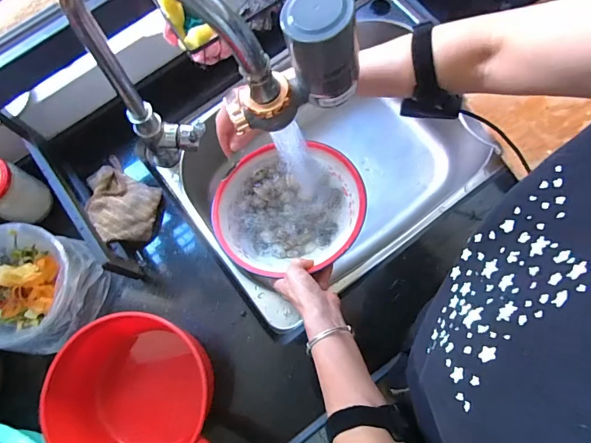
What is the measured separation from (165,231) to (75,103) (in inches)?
9.21

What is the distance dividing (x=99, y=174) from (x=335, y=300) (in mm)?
434

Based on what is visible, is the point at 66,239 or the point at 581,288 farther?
the point at 66,239

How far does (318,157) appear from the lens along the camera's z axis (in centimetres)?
61.9

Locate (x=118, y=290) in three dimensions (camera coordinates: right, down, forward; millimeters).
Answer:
(-276, 107, 589)

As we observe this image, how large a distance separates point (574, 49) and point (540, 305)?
0.209m

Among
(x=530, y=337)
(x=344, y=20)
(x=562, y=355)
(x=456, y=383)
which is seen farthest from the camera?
(x=344, y=20)

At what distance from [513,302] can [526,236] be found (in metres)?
0.057

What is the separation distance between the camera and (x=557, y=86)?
35.2 cm

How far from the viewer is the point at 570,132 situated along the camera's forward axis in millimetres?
638

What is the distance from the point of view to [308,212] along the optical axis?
2.026 ft

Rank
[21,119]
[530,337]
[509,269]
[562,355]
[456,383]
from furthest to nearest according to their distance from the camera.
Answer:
1. [21,119]
2. [509,269]
3. [456,383]
4. [530,337]
5. [562,355]

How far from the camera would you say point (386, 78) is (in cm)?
44.7

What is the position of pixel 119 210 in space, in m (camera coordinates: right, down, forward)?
(-0.269, -0.017, 0.583)

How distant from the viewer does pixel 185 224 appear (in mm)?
629

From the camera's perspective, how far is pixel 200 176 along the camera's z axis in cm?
80.8

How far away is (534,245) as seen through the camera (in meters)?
0.275

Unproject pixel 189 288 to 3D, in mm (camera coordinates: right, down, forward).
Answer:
(-169, 106, 606)

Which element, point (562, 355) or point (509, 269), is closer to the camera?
point (562, 355)

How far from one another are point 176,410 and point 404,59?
1.861 feet

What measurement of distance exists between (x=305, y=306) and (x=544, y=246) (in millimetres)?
273

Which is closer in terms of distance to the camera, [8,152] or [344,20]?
[344,20]

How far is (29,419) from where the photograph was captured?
0.573m
